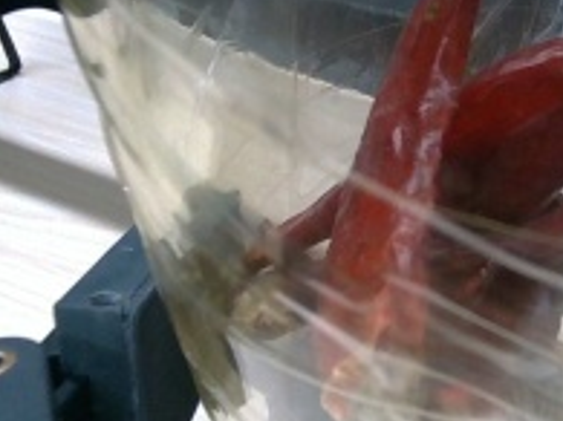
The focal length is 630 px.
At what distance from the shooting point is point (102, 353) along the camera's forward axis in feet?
0.242

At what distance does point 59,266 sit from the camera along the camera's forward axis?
15.91 inches

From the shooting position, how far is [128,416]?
0.075 meters

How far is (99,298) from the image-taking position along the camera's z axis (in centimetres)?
7.6

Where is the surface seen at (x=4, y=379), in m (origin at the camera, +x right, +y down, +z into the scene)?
(-0.027, 0.016, 0.067)

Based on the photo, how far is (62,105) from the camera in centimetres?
55.2

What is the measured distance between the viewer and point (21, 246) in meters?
0.420

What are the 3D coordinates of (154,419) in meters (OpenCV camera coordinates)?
(-0.015, 0.025, 0.078)

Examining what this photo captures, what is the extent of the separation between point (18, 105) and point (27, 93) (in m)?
0.018

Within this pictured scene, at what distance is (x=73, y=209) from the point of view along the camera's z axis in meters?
0.447

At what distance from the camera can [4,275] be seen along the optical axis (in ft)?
1.317

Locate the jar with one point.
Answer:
(460, 203)
